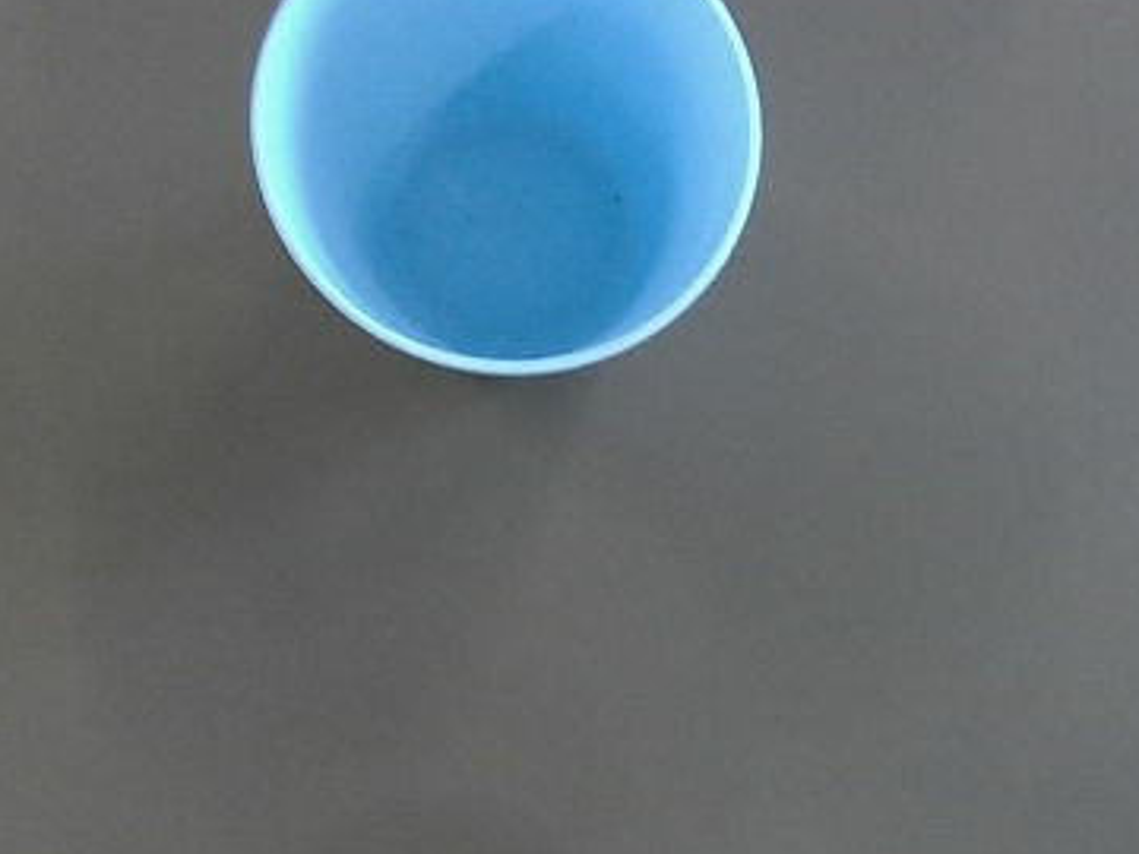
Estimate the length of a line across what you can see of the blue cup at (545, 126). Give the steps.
Actual span: about 7.6 cm
Edges: (251, 126), (757, 126)
Apparent span = 757 - 251 = 506 px
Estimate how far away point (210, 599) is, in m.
0.294
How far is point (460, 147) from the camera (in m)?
0.300
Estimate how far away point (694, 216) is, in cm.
25.5
